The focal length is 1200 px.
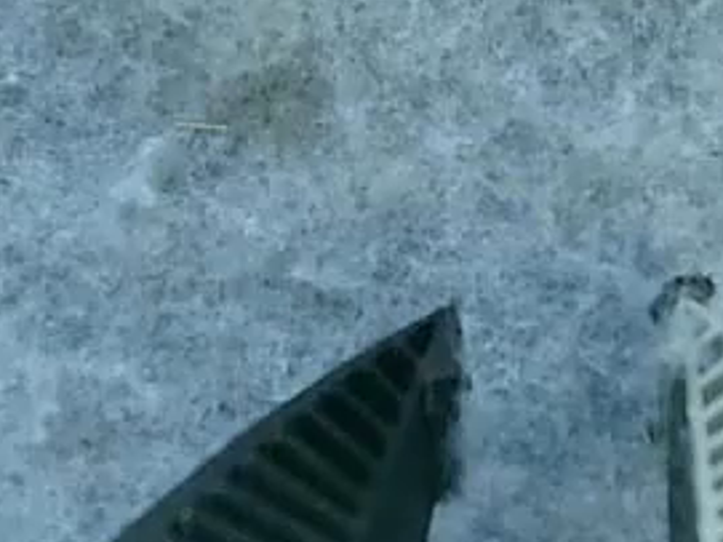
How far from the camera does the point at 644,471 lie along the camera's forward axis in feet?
0.424

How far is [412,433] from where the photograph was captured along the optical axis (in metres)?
0.116

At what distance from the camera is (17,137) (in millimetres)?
151

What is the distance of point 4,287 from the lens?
152 mm

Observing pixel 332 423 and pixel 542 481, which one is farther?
pixel 542 481

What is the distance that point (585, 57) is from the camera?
0.130 m

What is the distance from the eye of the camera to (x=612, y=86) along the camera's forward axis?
0.423 ft

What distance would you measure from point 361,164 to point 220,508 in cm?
4.9

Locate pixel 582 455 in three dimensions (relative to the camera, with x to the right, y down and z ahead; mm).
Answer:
(24, 20, 131)

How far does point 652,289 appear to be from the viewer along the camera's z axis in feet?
0.421

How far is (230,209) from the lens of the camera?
5.61 inches

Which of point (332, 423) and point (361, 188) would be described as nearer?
point (332, 423)

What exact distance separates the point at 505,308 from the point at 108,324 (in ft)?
0.156

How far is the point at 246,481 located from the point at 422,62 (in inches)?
2.12

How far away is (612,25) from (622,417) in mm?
43

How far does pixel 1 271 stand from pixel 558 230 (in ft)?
0.222

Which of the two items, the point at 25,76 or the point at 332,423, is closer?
the point at 332,423

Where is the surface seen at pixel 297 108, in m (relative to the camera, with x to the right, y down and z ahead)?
(-0.007, -0.019, 0.140)

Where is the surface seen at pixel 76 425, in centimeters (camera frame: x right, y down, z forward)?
(-3.3, 1.8, 14.9)

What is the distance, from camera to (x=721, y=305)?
4.94 inches
